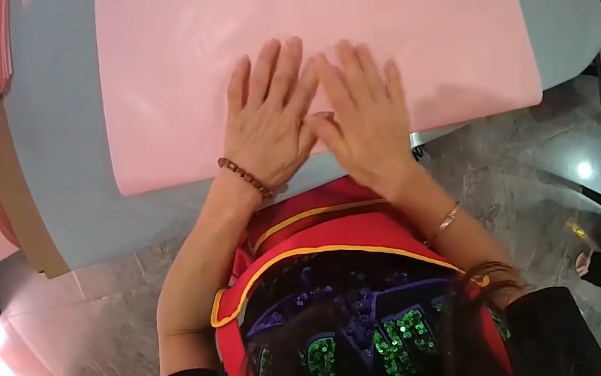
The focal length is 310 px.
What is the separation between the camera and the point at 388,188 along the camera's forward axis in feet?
0.999

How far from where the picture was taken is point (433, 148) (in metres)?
0.869

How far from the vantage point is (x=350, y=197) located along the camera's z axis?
37.7cm

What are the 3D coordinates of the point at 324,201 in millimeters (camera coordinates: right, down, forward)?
(30, 17, 385)

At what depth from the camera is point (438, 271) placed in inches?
8.16

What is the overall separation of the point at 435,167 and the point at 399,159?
658mm

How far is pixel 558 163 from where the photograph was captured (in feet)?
2.824

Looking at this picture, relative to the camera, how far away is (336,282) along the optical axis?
0.231 meters

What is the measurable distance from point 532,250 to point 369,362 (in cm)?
123.8

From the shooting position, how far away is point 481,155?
862 millimetres

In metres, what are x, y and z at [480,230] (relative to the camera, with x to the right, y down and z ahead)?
(0.202, 0.053, 0.314)

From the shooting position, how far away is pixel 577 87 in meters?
0.750

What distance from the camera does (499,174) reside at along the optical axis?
0.898 metres

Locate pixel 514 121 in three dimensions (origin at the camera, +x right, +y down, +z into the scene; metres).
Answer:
(0.684, -0.211, 0.825)
